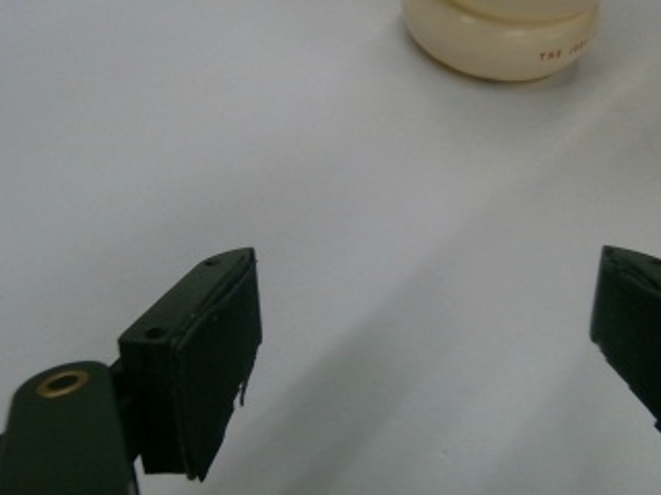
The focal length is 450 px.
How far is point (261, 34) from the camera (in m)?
0.240
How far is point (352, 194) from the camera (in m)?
0.185
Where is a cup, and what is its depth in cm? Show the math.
Position in the image: (502, 48)
Endpoints: (416, 41), (587, 41)
Size in pixels = 587 - 416 = 171 px
Physical size ≈ 8.5 cm
Depth = focal length · physical size / size in pixels = 450 · 8.5 / 171 = 22.4 cm
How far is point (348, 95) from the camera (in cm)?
21.7
